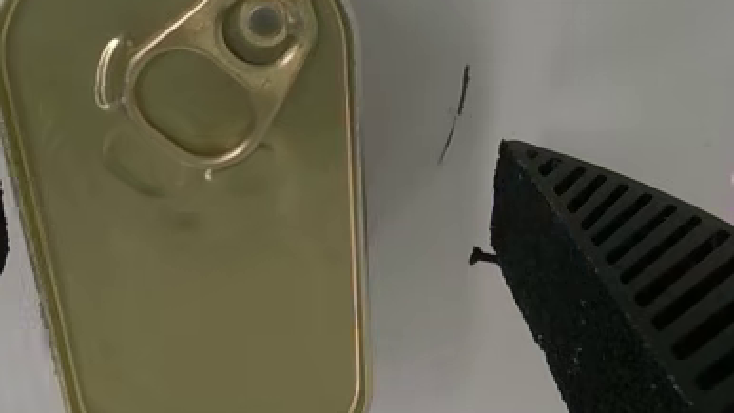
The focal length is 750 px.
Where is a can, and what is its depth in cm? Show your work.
Position in the image: (172, 71)
Edges: (21, 219), (361, 187)
Size in pixels = sqrt((361 - 21)**2 + (219 - 187)**2) = 342 px
Actual size ~ 5.7 cm
Distance = focal length * actual size / size in pixels = 750 * 5.7 / 342 = 12.5 cm
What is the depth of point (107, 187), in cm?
12.3
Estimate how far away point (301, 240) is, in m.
0.129
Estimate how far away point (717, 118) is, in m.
0.174
